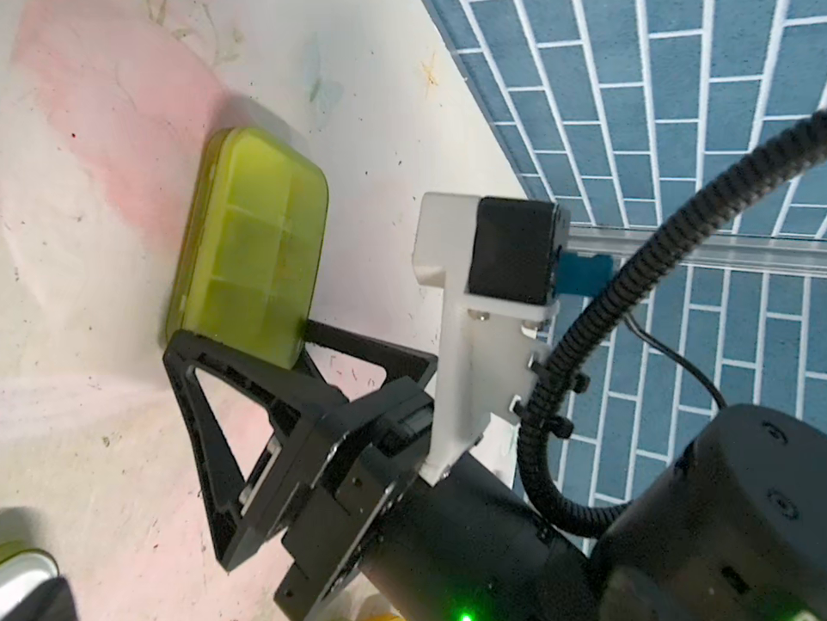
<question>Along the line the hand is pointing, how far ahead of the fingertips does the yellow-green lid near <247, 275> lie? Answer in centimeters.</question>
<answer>16.0 centimeters.</answer>
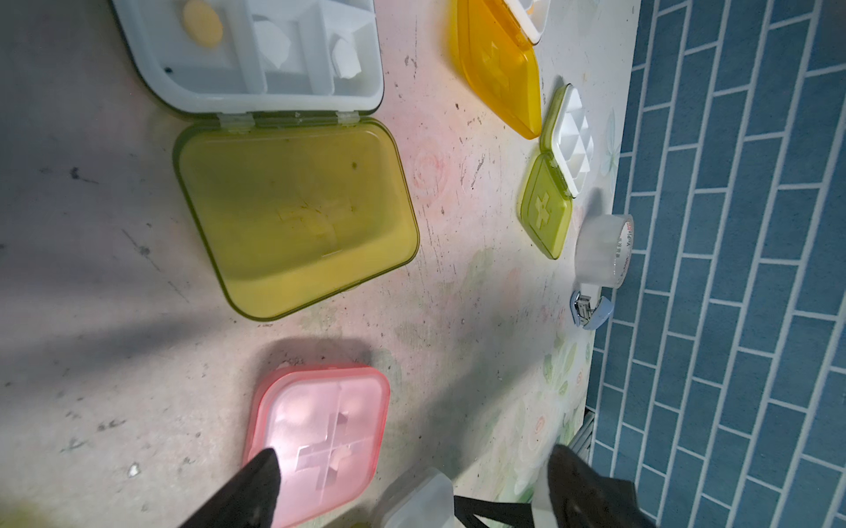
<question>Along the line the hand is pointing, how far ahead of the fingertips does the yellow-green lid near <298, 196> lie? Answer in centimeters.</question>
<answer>7.5 centimeters.</answer>
